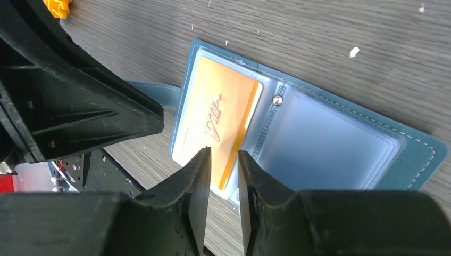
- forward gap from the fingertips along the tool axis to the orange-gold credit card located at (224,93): 35 millimeters.
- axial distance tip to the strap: 62 millimeters.
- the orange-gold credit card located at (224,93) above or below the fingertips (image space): Above.
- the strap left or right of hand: Left.
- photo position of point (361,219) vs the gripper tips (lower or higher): Lower.
